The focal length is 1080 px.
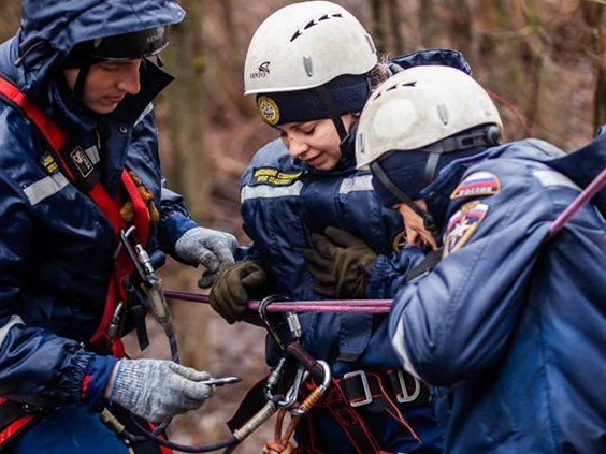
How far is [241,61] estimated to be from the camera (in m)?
14.5

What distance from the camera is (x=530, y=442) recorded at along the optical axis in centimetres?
242

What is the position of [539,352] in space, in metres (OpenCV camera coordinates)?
(0.53, 0.28, 2.41)

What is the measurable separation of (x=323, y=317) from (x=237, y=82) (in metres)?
11.4

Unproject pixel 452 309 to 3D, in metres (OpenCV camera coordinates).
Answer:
(0.33, 0.18, 2.34)

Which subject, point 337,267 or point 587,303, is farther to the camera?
point 337,267

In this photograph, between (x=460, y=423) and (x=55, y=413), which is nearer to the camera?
(x=460, y=423)

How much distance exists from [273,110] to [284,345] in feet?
2.59

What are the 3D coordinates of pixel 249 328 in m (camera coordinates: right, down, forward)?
(-0.52, 1.01, 10.67)

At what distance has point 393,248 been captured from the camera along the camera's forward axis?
3.36 metres

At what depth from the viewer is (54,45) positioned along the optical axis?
3183 millimetres

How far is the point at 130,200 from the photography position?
3613 millimetres

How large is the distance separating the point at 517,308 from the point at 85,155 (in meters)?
1.57

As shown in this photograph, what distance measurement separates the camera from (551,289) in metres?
2.40

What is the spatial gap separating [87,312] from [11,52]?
34.1 inches

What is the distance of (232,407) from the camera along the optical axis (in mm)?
9493

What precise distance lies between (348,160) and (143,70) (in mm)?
769

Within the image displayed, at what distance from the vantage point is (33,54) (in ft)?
10.6

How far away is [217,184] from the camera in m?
12.6

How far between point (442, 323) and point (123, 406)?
50.5 inches
